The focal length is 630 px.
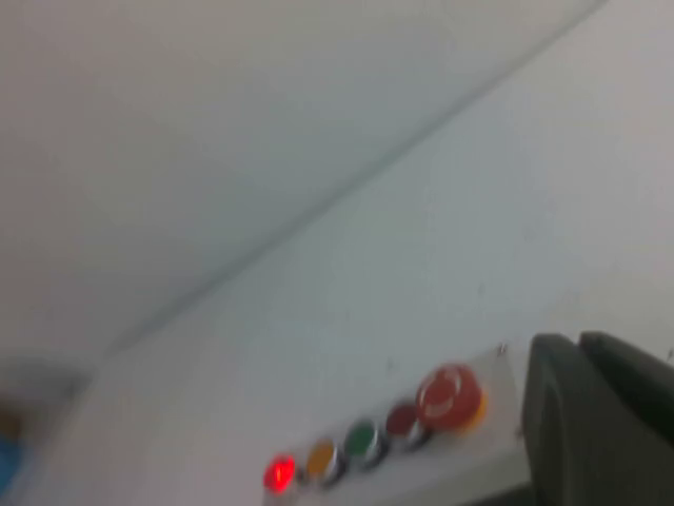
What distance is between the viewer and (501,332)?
46.7 cm

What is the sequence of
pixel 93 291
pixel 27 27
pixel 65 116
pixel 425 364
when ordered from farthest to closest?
pixel 93 291, pixel 65 116, pixel 27 27, pixel 425 364

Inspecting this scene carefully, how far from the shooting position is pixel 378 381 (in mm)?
547

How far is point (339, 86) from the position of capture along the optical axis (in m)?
0.74

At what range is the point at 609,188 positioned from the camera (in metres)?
0.48

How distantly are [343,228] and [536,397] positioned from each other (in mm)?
729

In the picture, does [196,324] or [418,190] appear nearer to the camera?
[418,190]

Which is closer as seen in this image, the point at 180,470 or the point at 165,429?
the point at 180,470

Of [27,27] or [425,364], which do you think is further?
[27,27]

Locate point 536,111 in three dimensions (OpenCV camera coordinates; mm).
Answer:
(207, -149, 638)

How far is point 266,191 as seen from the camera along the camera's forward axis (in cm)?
86.0

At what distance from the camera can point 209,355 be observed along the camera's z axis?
0.91 metres

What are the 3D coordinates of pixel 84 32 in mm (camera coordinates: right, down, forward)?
(-266, -249, 701)

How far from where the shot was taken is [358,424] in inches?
15.12

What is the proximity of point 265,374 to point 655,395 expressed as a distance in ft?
2.19

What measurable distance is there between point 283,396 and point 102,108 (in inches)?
16.09

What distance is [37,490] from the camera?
42.53 inches

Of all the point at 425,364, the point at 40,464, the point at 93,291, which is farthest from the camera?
the point at 40,464

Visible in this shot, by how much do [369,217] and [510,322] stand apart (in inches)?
13.72

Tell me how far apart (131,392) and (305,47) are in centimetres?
65.4

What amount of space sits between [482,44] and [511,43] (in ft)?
0.10

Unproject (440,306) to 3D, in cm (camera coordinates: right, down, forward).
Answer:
(9.7, 4.0, 54.9)

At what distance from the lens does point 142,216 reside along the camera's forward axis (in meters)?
0.89
